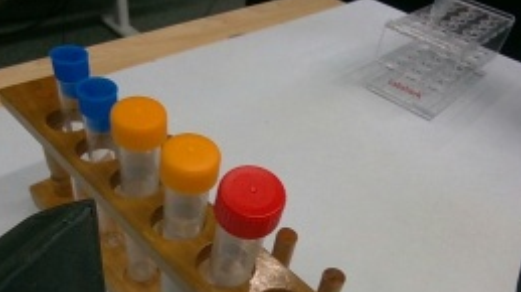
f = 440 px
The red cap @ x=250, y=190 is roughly 0.020 m across.
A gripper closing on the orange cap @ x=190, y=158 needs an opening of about 0.019 m.
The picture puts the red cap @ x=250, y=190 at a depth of 0.132 m.
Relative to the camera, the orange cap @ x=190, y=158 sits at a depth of 0.150 m.
